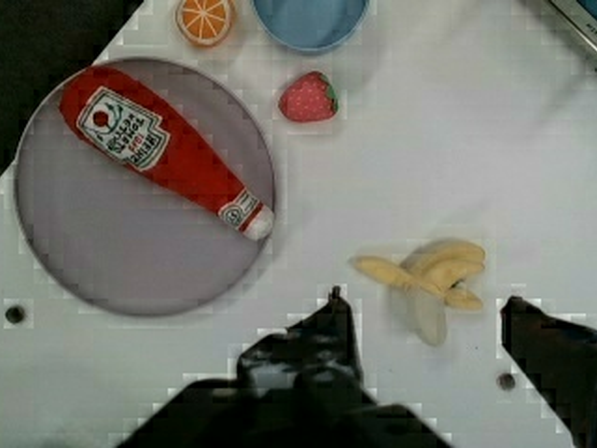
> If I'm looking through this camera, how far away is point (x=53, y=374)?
59 cm
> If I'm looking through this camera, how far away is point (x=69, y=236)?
58 cm
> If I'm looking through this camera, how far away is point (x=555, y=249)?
58 cm
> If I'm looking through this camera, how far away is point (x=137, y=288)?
58 cm
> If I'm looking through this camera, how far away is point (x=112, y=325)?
59 cm
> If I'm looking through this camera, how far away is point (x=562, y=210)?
58 cm
